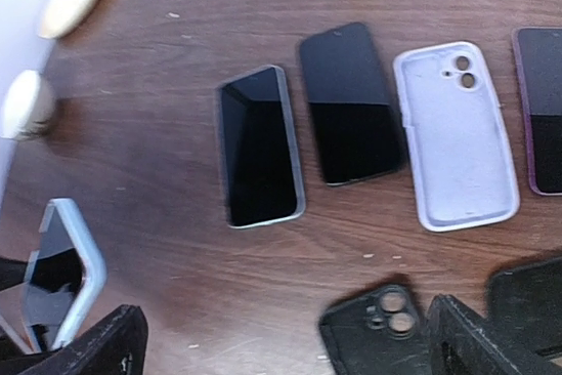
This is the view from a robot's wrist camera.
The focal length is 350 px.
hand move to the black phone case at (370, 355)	Right by 2.6 in, down by 5.9 in, forward by 2.9 in
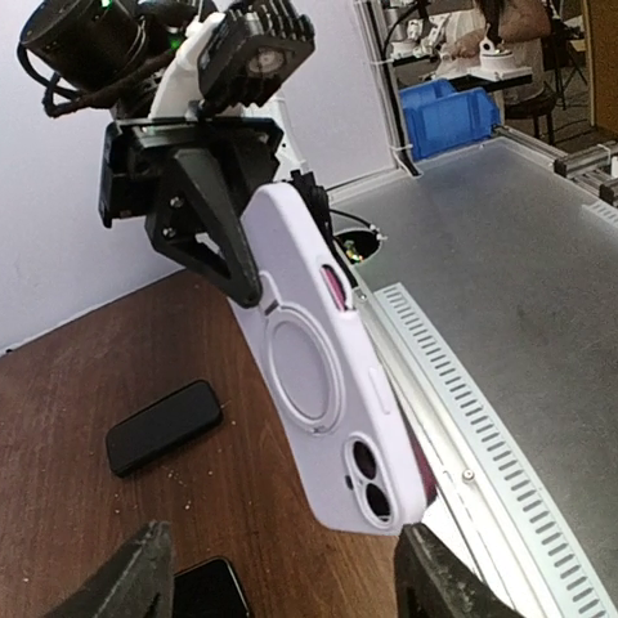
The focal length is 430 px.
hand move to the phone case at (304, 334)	Right by 0.3 in, up by 0.4 in, forward by 3.7 in
